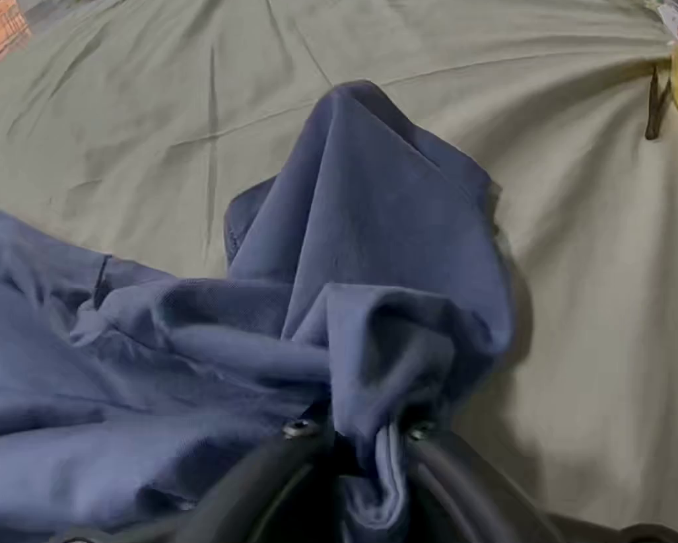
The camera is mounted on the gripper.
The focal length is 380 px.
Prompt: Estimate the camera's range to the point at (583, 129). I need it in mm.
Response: 165

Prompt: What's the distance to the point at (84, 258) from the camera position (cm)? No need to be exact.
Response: 17

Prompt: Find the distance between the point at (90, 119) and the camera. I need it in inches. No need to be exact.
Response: 10

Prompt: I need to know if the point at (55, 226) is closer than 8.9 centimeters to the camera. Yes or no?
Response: no

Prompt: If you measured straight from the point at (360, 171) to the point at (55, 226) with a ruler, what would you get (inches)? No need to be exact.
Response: 7

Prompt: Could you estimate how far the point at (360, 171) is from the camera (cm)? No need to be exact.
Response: 14

